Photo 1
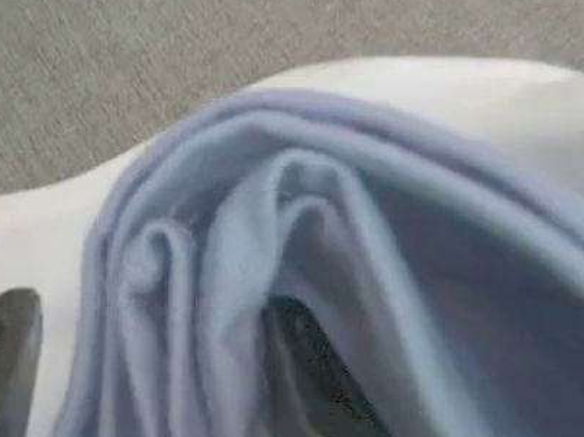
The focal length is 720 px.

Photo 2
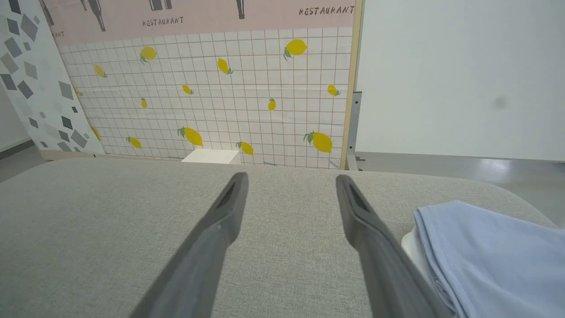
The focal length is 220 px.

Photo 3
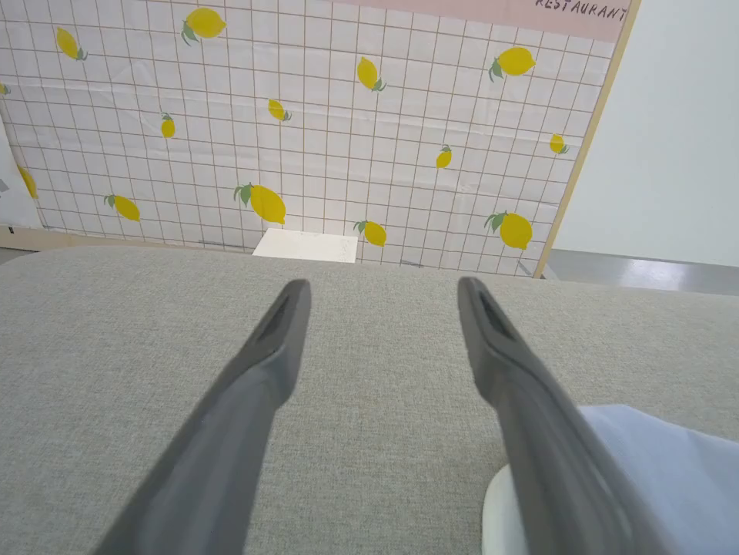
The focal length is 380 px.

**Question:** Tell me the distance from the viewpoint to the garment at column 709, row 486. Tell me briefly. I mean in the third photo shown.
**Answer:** Looks like 205 millimeters.

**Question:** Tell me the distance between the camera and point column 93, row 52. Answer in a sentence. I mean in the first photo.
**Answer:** I'd estimate 170 millimeters.

